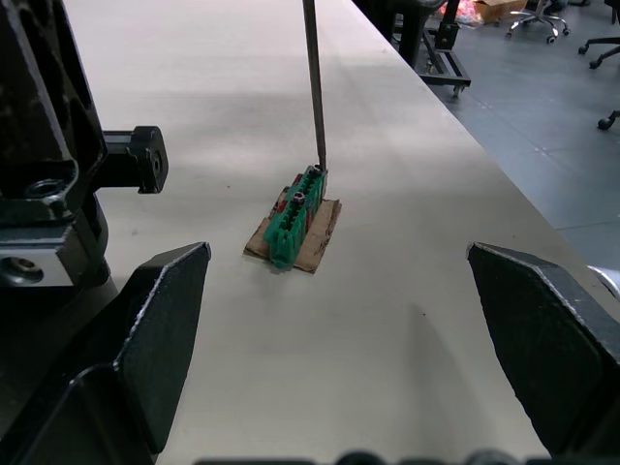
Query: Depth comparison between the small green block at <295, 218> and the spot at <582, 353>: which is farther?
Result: small green block at <295, 218>
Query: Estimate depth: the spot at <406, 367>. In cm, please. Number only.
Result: 11.1
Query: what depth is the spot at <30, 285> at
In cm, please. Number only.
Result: 6.2
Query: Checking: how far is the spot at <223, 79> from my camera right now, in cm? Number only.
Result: 26.4
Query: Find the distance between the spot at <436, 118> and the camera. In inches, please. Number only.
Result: 9.3
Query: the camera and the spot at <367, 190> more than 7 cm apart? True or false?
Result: true
